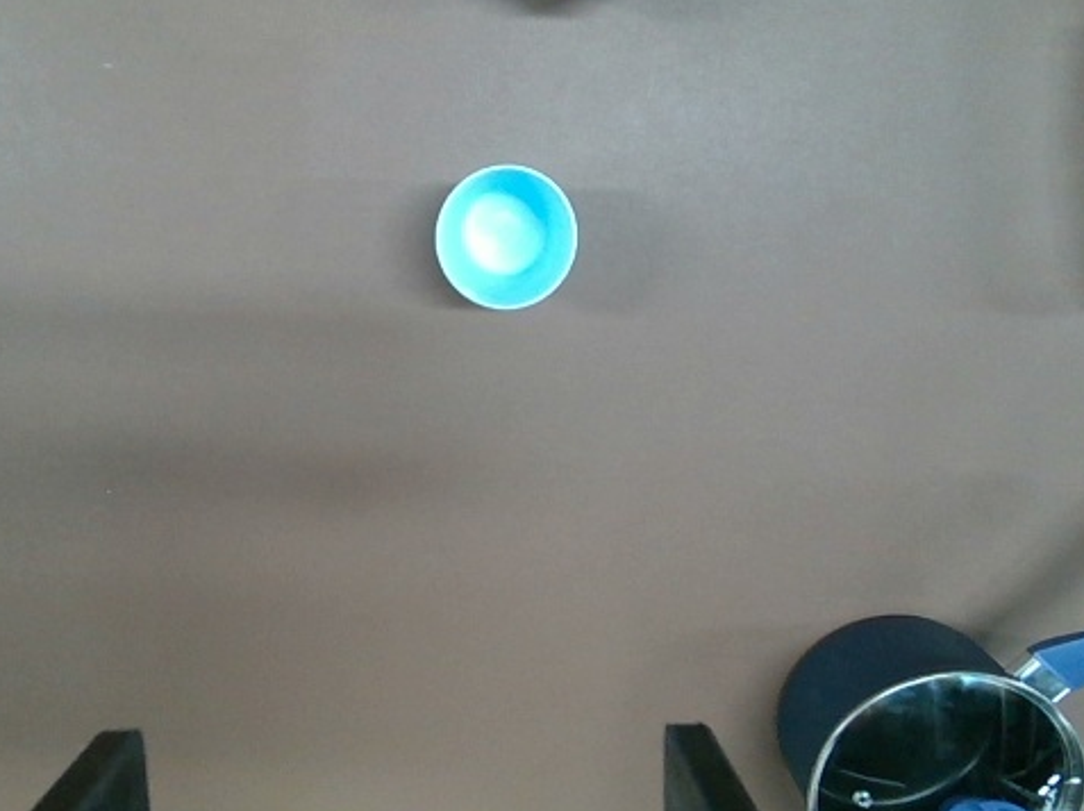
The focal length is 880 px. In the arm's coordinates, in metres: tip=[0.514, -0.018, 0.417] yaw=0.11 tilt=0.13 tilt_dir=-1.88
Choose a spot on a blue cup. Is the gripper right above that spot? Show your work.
Blue cup: pixel (510, 221)
Where the gripper would land: (478, 359)
Error right in the picture ≈ 0.021 m
Error up in the picture ≈ 0.087 m
Picture right, in the arm's axes = (cos(yaw), sin(yaw)) = (cos(0.11), sin(0.11)) = (0.994, 0.110)
Picture up, in the arm's axes = (-sin(yaw), cos(yaw)) = (-0.110, 0.994)
Move = error right * picture right + error up * picture up = 0.021 * (0.994, 0.110) + 0.087 * (-0.110, 0.994) = (0.011, 0.089) m
Goal = tip + move = (0.514, -0.018) + (0.011, 0.089) = (0.525, 0.071) m
Length of the move = sqrt(0.011^2 + 0.089^2) = 0.090 m
Lined up (within 0.02 m)? 0.090 >= 0.02, so no
